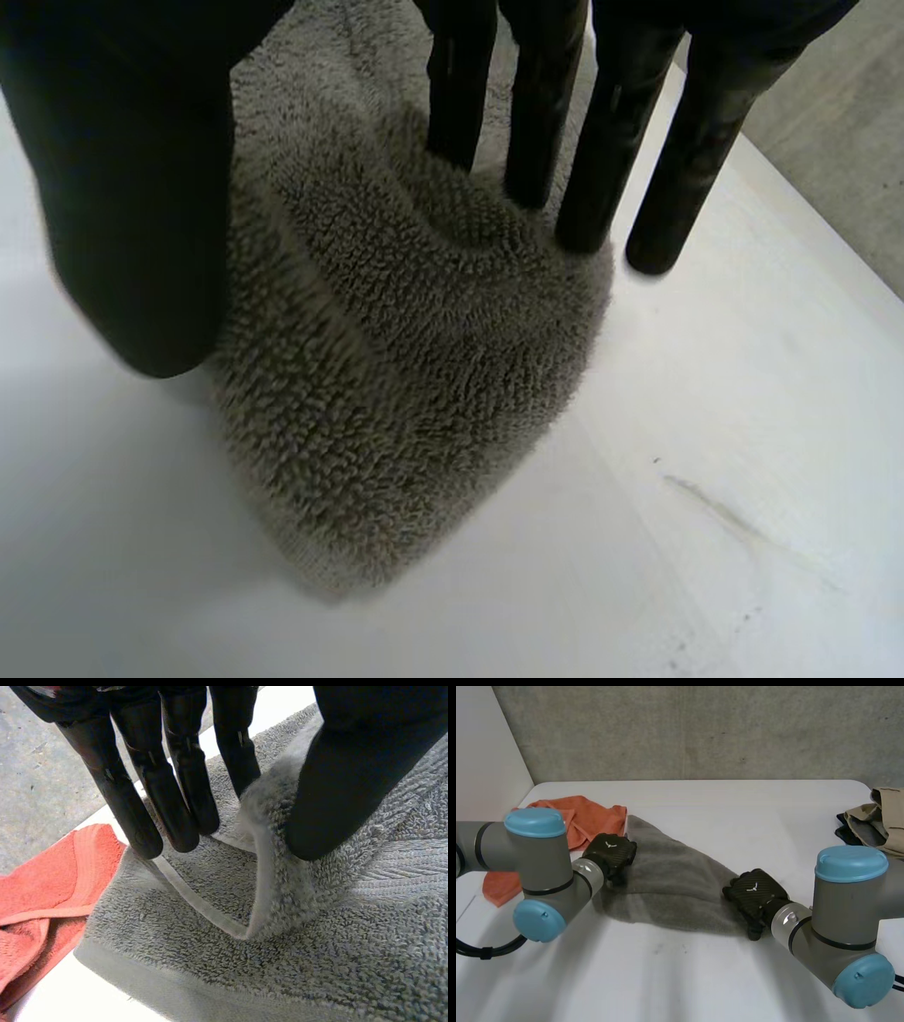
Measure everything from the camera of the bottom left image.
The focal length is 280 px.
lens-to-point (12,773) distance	18.5 in
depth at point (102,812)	20.6 in
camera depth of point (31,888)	11.2 in
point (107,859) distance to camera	9.6 in
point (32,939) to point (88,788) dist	15.7 in
